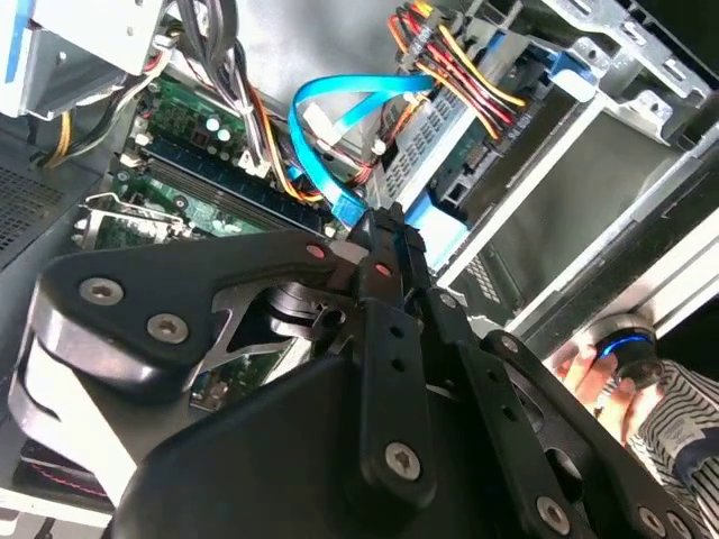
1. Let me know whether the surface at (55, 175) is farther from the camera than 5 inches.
Yes
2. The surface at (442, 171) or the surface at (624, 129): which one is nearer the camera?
The surface at (442, 171)
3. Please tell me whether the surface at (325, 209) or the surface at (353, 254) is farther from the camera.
The surface at (325, 209)
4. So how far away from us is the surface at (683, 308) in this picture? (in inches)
17.6 inches
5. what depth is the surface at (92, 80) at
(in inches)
7.9 inches
